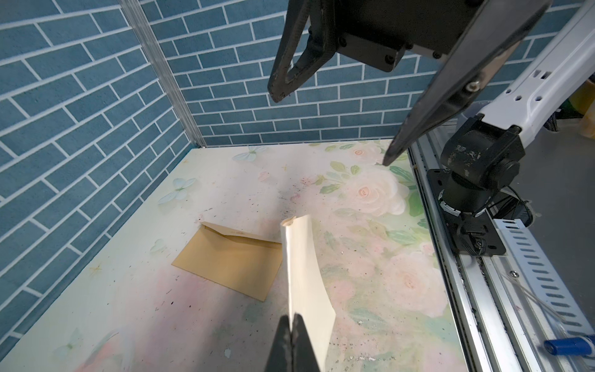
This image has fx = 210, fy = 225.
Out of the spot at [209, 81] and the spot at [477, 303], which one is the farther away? The spot at [209, 81] lies farther out.
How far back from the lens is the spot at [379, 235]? The depth is 0.393 m.
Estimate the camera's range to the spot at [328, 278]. Approximately 0.352 m.
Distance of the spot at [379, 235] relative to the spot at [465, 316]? ~0.157 m
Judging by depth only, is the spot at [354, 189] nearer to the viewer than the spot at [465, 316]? no
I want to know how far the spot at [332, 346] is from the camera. Close to 0.287 m.
